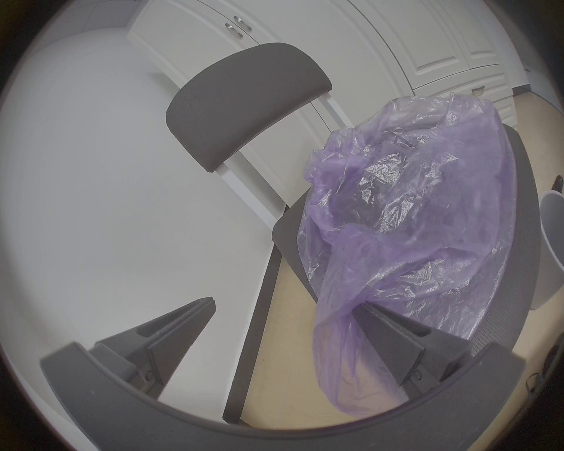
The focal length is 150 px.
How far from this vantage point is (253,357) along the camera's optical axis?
0.549 meters

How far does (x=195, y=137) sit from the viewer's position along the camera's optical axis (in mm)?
238

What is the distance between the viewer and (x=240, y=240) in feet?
2.587

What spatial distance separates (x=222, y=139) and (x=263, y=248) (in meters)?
0.713

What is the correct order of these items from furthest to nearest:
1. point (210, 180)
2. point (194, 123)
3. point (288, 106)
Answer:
point (210, 180) → point (288, 106) → point (194, 123)

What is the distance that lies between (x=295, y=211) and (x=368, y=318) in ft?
0.809

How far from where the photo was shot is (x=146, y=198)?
462 mm

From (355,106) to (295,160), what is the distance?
1.146 feet

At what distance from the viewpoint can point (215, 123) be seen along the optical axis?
0.793 feet

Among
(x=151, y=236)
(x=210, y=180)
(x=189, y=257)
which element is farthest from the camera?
(x=210, y=180)

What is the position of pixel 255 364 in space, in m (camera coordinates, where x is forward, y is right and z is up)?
(0.534, -0.121, -0.627)

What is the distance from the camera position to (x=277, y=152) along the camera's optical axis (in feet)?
2.186

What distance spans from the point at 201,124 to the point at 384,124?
0.318 metres

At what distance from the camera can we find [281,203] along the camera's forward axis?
105.5cm

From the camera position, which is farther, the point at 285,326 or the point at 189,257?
the point at 285,326

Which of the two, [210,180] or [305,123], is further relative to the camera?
[210,180]

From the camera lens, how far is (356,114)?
0.482 metres

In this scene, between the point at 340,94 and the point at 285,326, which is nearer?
the point at 340,94

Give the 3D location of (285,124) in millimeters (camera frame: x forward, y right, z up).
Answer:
(574, 15, 433)

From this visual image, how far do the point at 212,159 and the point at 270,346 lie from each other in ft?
2.421

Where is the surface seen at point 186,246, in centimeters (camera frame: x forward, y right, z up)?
(55.0, -38.4, -8.2)

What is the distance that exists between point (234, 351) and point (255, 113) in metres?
0.803

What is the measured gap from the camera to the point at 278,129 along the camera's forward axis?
0.594 metres
